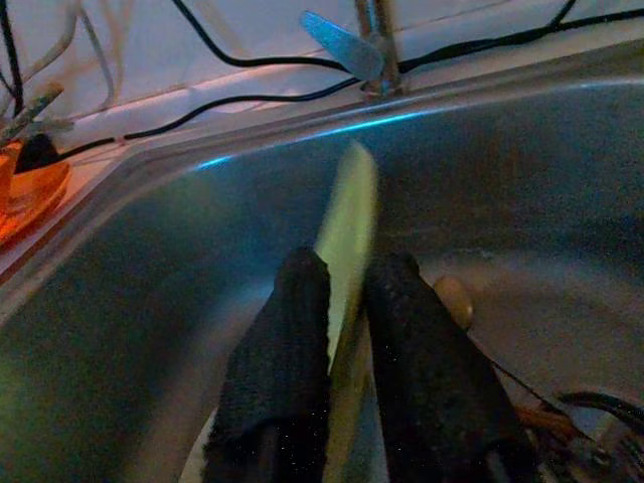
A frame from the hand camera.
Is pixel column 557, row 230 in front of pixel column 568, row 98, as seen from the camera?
nope
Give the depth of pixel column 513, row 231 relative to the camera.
31.8 centimeters
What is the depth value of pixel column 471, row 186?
30.3 centimeters
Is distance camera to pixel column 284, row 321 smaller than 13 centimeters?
yep
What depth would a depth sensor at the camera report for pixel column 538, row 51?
32.0 centimeters
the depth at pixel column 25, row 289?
25.7 centimeters
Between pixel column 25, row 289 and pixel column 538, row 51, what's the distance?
41.3 centimeters
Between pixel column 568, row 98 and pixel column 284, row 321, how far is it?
27.4 centimeters
